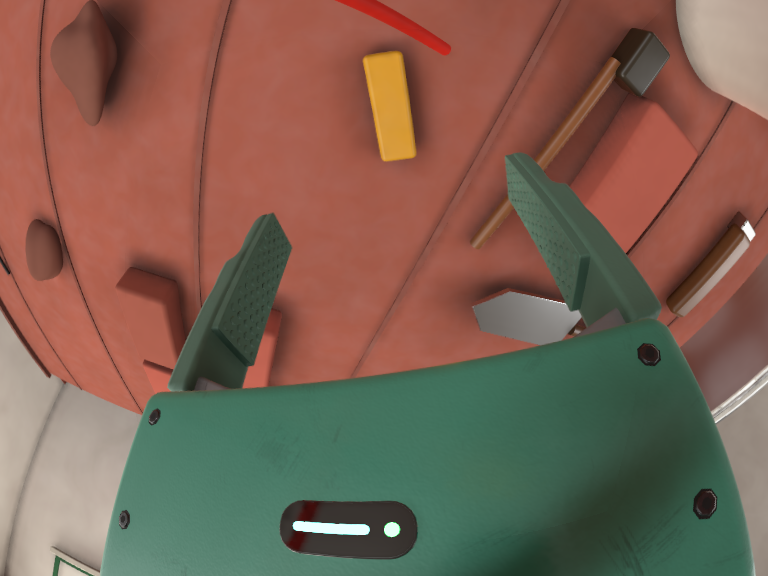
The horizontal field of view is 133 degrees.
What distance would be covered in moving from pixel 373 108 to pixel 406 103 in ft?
0.102

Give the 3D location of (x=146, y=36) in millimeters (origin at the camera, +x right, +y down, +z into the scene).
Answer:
(-253, -268, 213)

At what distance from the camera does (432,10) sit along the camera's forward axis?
0.225 m

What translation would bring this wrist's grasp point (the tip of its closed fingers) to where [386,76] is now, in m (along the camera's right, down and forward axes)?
(0.000, -0.152, 0.113)

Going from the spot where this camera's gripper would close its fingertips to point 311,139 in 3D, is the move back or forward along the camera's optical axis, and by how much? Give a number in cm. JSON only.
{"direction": "forward", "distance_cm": 17.6}

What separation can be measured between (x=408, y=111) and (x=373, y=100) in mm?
34

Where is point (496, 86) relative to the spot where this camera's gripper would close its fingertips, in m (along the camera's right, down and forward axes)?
(0.110, -0.163, 0.132)

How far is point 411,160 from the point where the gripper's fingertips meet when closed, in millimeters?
219

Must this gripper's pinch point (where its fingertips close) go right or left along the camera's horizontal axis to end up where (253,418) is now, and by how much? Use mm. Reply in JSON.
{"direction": "left", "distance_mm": 25}

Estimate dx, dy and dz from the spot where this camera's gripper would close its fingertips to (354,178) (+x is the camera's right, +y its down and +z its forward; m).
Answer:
(-0.035, -0.083, 0.209)

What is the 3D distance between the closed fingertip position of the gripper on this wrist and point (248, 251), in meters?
0.064

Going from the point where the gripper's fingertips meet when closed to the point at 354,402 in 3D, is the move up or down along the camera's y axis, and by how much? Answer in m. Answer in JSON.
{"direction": "down", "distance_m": 0.055}

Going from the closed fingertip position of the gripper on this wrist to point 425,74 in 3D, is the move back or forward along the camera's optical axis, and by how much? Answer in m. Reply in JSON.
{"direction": "forward", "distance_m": 0.129}

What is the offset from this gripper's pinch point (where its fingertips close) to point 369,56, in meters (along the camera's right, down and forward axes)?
(-0.015, -0.167, 0.101)

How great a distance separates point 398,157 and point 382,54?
10.5 centimetres

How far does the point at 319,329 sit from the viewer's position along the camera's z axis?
0.527 metres

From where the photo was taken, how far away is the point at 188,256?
0.422m

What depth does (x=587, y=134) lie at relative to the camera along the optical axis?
11.72 inches

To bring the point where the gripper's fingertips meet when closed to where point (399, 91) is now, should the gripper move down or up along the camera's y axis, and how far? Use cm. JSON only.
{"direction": "up", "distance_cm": 14.2}

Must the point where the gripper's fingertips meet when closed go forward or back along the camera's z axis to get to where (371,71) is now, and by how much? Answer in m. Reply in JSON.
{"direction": "forward", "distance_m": 0.110}
